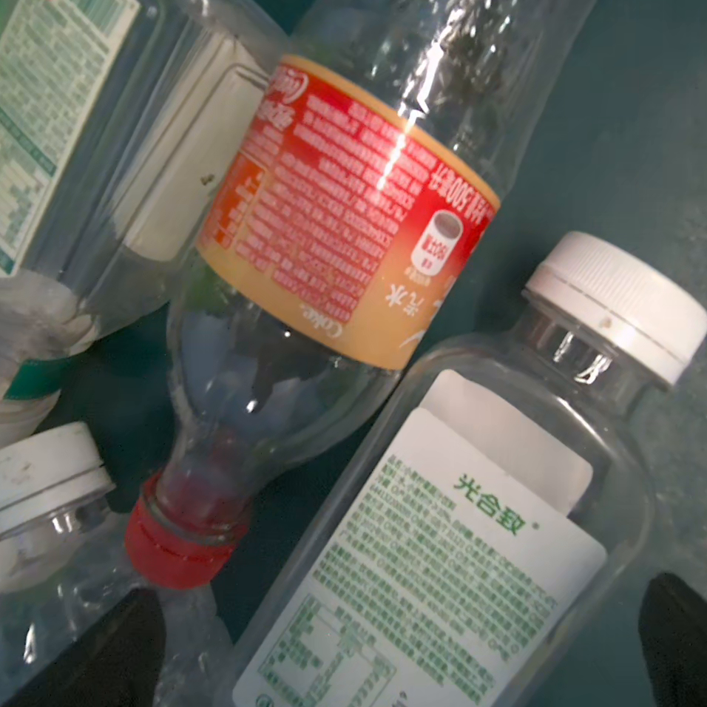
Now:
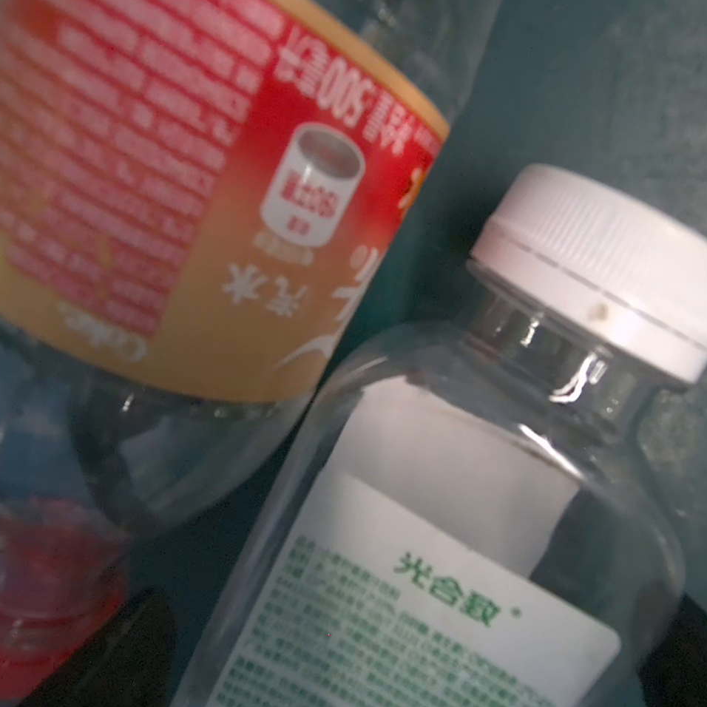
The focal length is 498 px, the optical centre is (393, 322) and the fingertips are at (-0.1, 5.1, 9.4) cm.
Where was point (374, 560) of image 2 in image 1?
[440, 478]
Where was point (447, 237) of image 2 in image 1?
[506, 280]
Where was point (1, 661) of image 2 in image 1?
[167, 551]
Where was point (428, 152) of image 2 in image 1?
[489, 220]
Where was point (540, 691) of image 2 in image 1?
[547, 590]
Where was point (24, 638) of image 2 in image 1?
[185, 536]
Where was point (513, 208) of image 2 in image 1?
[556, 256]
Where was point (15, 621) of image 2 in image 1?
[181, 521]
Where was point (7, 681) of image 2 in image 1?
[169, 568]
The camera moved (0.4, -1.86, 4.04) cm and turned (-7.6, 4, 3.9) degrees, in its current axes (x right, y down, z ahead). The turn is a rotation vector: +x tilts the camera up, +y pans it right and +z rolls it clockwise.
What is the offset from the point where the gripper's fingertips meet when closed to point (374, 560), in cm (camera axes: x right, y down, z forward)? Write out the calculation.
Match in image 1: (440, 478)
Lens distortion: small
Without the rotation = (440, 478) rotated by (7.6, -4, -3.9) degrees = (412, 405)
Shift in y = 405 - 560 = -155 px
Pixels from centre = 405 - 322 = 83 px
Depth = (focal length × move down - pixels from centre × move ahead) / shift = (498 × (-1.86) - 83 × 4.04) / (-155) = (-926.28 - 335.32) / (-155) = -1261.6 / (-155) = 8.1 cm
Right of the camera ≈ -0.3 cm
Down from the camera ≈ 3.6 cm
From the fingertips = (right, down, depth) - fingertips = (-0.3, 3.6, 8.1) - (-0.1, 5.1, 9.4) = (-0.2, -1.5, -1.3) cm
Between the fingers? no
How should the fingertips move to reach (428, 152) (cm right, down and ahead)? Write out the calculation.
Match in image 1: (489, 220)
Lens distortion: small, but non-square pixels can throw off triangulation
Depth ≈ 7.5 cm
Right of the camera ≈ 0.5 cm
Down from the camera ≈ -2.4 cm
From the fingertips = (right, down, depth) - fingertips = (0.5, -2.4, 7.5) - (-0.1, 5.1, 9.4) = (0.6, -7.5, -1.9) cm
Between the fingers? no
